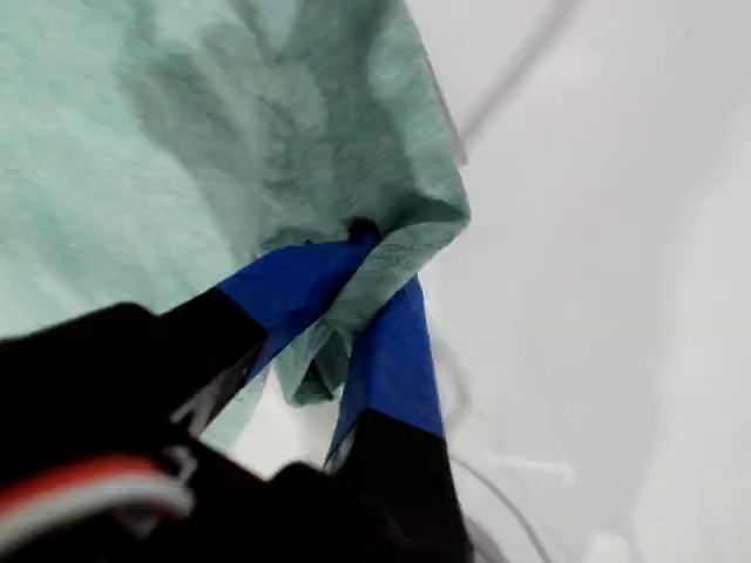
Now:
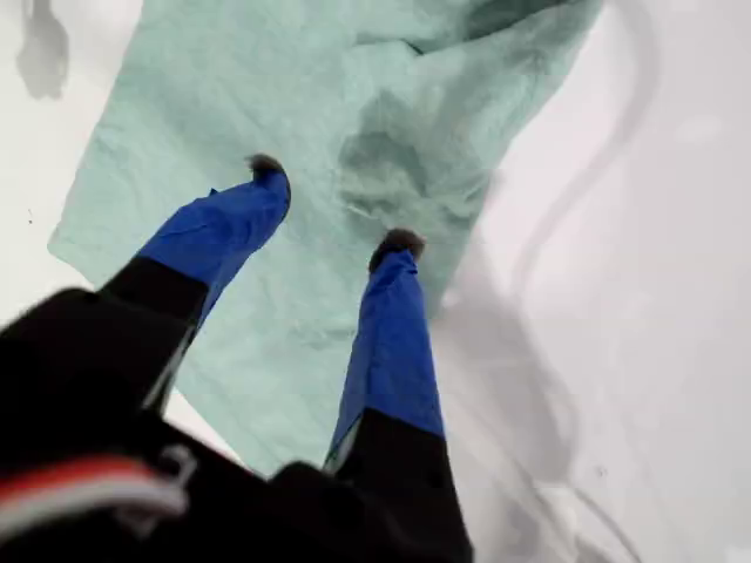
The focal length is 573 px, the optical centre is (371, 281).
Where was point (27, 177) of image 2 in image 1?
out of view
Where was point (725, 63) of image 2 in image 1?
out of view
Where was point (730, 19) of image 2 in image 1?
out of view
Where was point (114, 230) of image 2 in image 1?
out of view
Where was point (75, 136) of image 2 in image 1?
out of view
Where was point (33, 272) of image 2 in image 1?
out of view
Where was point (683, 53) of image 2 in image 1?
out of view
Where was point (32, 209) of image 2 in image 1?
out of view
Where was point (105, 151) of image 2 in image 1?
out of view
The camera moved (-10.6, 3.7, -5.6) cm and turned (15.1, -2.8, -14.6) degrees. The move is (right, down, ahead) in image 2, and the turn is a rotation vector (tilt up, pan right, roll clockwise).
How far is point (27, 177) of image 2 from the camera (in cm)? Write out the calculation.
In image 1: out of view, so can't triangulate
Depth by eye ≈ 39.7 cm
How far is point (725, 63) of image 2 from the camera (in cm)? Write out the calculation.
In image 1: out of view, so can't triangulate
Depth by eye ≈ 22.7 cm
